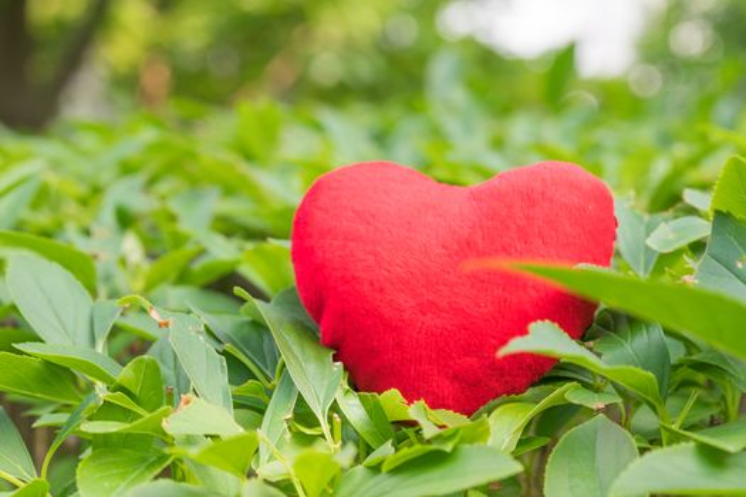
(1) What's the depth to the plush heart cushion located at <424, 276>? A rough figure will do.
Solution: 43 cm.
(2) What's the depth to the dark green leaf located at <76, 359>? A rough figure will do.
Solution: 42 cm.
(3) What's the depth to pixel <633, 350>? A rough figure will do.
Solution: 43 cm.
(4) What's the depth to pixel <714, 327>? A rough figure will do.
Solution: 35 cm.
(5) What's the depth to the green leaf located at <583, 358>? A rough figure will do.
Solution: 38 cm.
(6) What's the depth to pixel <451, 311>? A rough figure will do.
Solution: 43 cm.
